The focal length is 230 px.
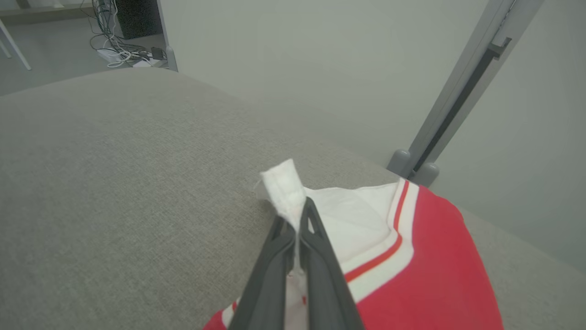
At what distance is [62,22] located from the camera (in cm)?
194.0

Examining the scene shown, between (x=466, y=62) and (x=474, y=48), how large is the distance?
2.5 cm

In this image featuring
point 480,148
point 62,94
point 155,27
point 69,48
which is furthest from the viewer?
point 155,27

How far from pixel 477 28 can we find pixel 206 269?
1.788ft

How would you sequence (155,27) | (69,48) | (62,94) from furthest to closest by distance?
(155,27)
(69,48)
(62,94)

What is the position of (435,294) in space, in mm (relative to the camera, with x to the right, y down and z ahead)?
(102, 79, 158)

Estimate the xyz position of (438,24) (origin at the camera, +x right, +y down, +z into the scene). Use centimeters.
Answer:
(26.9, -29.2, 40.0)

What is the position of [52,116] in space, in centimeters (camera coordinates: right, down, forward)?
(-29.8, -8.4, 26.9)

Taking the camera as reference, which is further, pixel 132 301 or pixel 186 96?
pixel 186 96

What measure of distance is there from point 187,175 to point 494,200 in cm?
62.1

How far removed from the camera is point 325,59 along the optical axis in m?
0.563

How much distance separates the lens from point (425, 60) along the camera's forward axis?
1.446 feet

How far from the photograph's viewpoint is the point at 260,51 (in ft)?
2.181

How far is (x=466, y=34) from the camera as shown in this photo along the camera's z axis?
385 mm

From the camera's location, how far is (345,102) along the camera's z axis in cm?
59.2

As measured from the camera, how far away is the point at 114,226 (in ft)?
0.551

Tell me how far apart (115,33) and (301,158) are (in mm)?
2201

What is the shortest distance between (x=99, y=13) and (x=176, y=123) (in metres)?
2.184

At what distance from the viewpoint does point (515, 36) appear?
0.346m

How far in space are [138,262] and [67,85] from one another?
377 mm

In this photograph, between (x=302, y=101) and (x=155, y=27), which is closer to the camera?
(x=302, y=101)

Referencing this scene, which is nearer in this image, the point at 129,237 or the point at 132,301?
the point at 132,301

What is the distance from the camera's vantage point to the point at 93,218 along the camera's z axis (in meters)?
0.171
